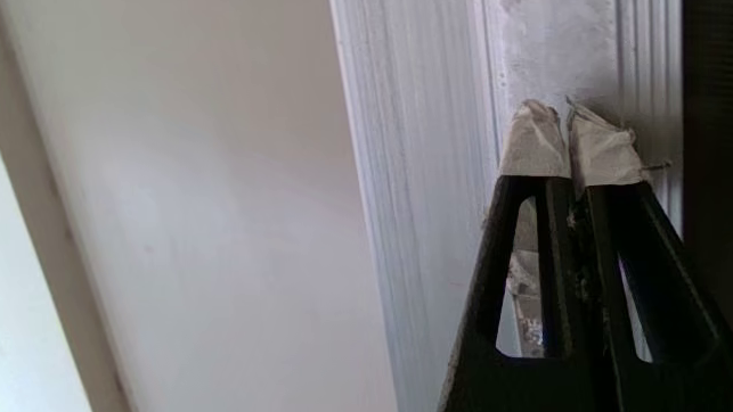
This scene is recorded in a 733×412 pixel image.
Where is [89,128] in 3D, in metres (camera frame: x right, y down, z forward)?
(-0.210, -0.062, 0.617)

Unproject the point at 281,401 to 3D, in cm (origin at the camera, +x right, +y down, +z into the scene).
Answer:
(-6.5, 15.8, 62.8)

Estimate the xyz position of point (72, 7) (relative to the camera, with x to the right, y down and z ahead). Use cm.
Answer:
(-20.1, -14.0, 55.1)

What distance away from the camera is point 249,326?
1.982 ft

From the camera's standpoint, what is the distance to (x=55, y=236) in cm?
73.6

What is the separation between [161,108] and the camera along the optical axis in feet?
1.768

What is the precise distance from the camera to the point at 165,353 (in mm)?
724

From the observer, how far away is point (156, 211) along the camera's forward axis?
2.007 ft

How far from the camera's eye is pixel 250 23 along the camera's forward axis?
1.434 feet

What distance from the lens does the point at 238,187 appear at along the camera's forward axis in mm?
523

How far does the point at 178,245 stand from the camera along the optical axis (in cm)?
61.4

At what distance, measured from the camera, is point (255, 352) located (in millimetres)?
618
